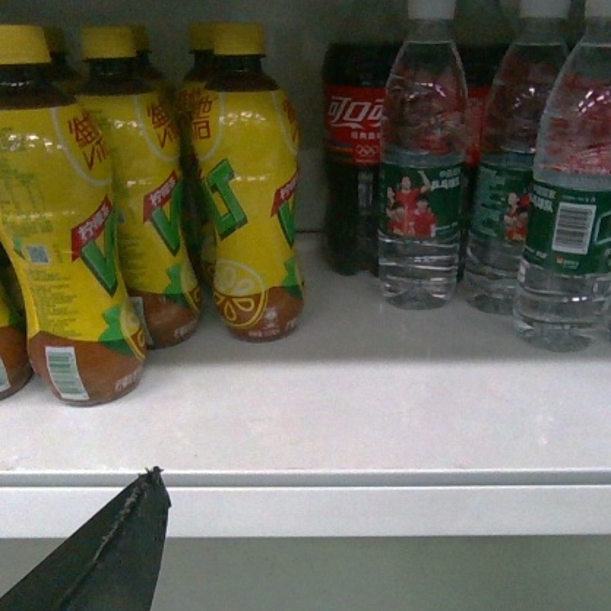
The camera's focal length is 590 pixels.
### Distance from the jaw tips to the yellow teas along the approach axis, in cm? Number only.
21.8

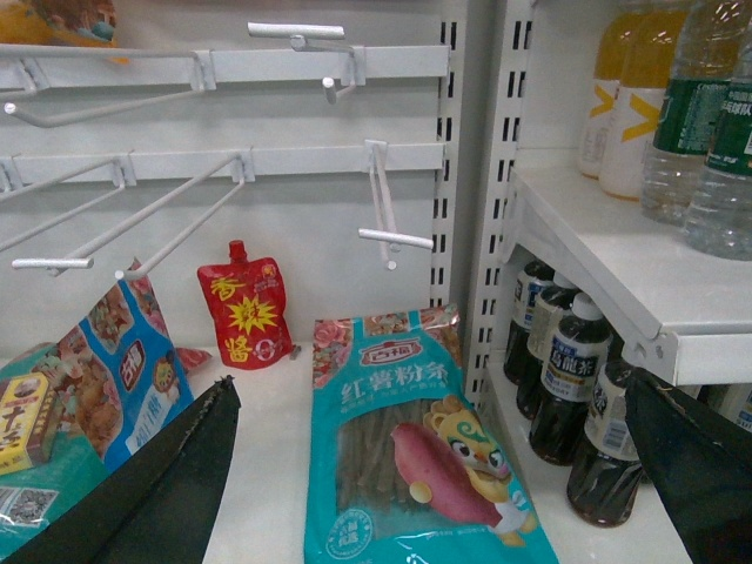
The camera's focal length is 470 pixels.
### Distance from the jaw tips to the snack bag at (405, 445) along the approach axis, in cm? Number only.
23.2

